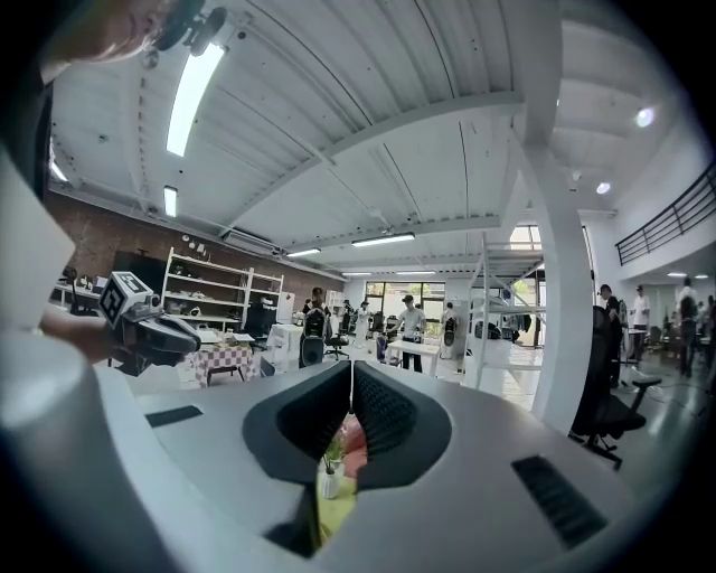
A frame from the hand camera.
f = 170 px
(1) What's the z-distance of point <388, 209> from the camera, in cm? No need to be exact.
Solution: 261cm
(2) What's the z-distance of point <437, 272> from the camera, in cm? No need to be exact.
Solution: 502cm
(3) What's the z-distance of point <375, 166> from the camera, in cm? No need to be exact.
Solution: 174cm
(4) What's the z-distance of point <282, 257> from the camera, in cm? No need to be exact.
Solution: 509cm
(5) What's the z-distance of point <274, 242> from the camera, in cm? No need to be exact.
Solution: 474cm
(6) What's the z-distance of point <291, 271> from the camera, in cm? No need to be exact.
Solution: 559cm
